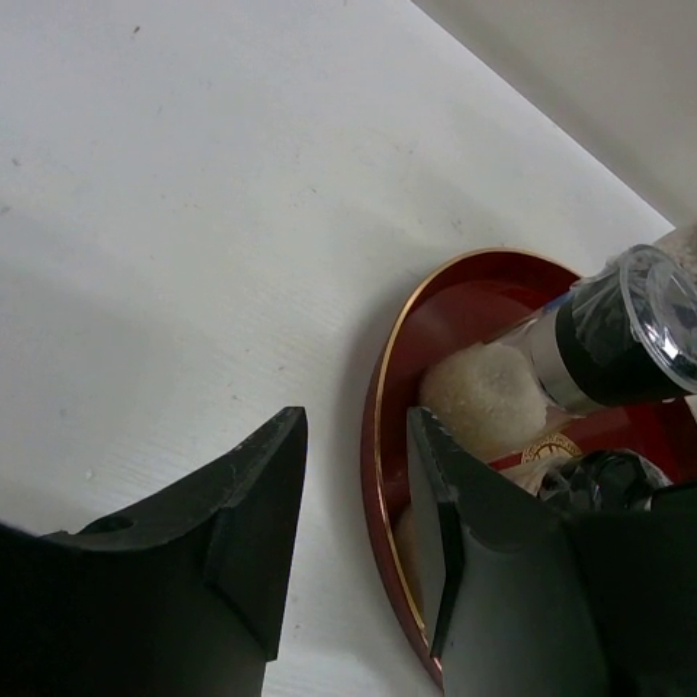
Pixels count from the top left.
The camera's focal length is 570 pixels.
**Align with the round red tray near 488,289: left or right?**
right

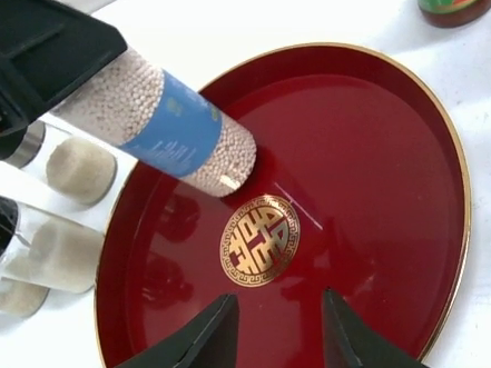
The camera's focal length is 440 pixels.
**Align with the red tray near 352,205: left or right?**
right

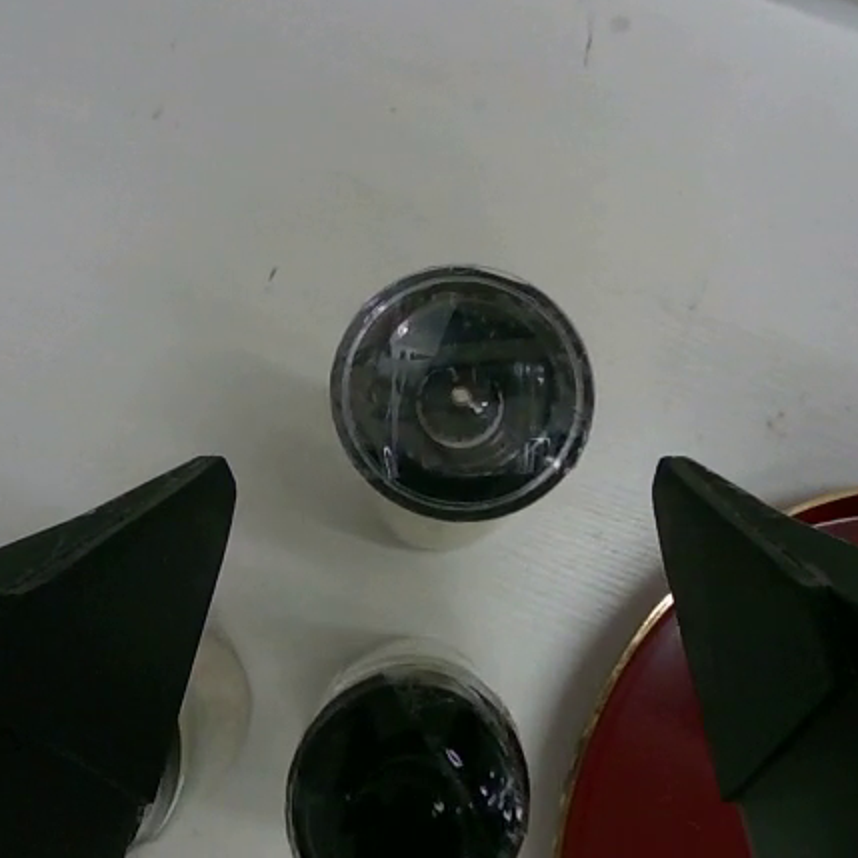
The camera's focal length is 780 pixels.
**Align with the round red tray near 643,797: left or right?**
right

